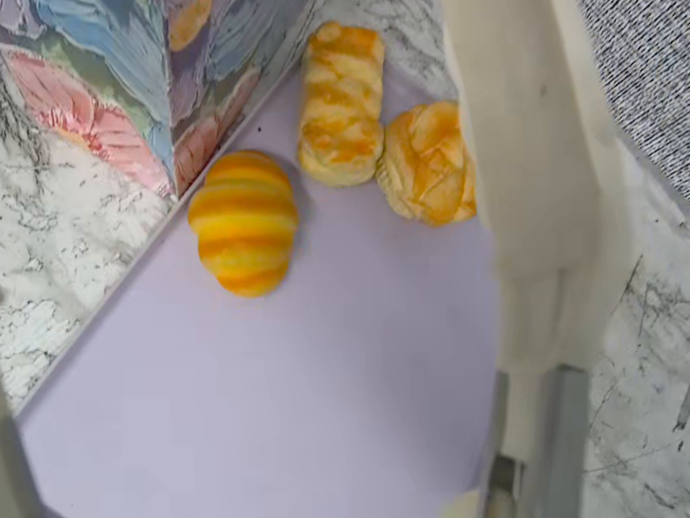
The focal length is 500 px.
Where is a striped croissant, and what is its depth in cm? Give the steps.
Position in the image: (244, 203)
Edges: (224, 156), (267, 292)
Span in the image = sqrt((267 - 224)^2 + (292 - 156)^2) = 143 px
Actual span ≈ 8.5 cm
Depth = focal length * actual span / span in the image = 500 * 8.5 / 143 = 29.7 cm
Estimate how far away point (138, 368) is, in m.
0.302
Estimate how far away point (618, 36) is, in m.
0.449
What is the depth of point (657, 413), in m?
0.400
